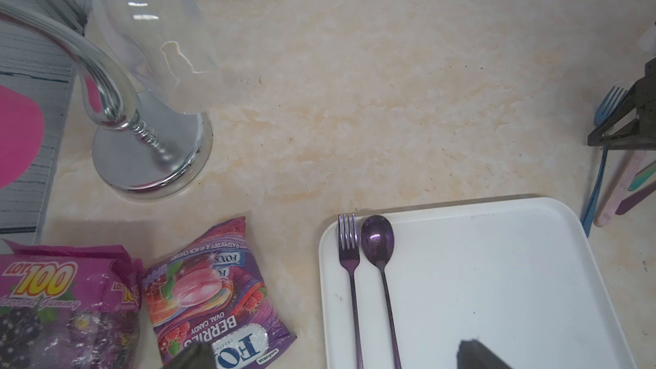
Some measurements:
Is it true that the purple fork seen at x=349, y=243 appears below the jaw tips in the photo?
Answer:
No.
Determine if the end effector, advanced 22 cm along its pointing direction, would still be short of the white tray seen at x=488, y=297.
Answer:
no
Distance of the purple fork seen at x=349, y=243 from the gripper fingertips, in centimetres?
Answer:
The fingertips are 20.0 cm from the purple fork seen at x=349, y=243.
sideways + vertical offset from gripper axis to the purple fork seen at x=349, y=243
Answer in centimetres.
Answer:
To center the purple fork seen at x=349, y=243 on the tool axis, the gripper moves 2.7 cm right and 8.7 cm down.
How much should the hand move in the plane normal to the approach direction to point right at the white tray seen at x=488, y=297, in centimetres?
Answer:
The in-plane displacement from the gripper axis to the white tray seen at x=488, y=297 amounts to 17.8 cm right and 12.9 cm down.
